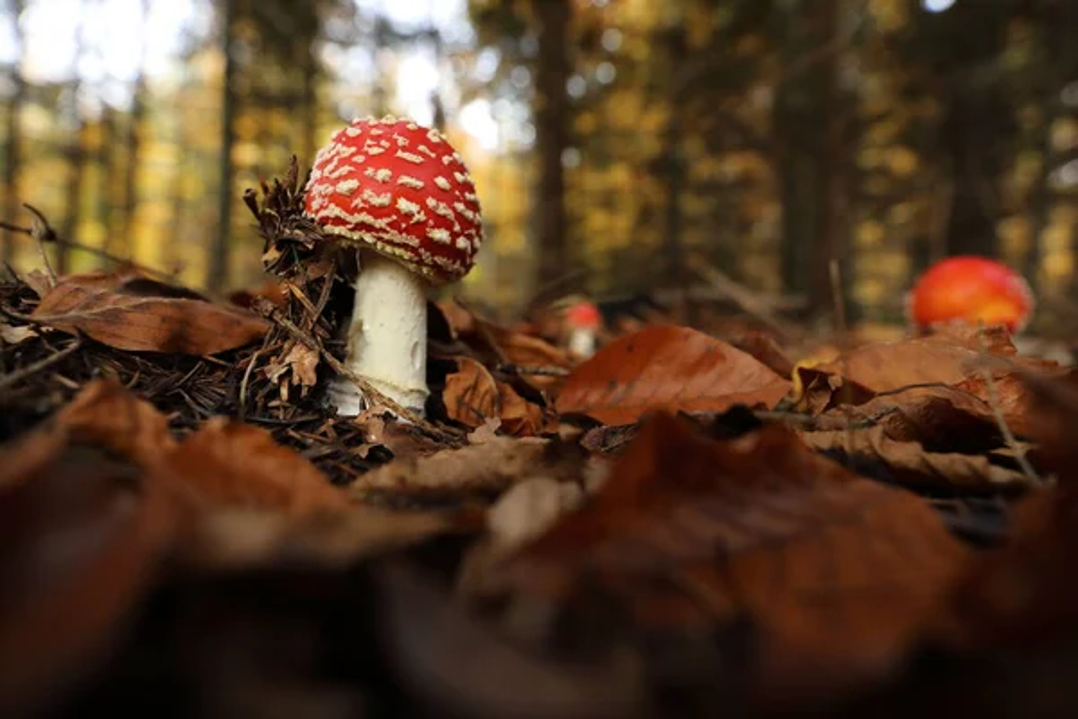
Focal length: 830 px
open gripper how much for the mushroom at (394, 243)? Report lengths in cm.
5.2
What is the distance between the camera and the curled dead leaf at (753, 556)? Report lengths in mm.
149
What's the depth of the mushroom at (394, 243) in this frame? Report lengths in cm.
27.5
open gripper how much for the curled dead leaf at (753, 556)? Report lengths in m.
0.046
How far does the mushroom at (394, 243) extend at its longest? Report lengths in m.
0.096
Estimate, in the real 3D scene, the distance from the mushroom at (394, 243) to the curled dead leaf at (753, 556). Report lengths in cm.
17.0
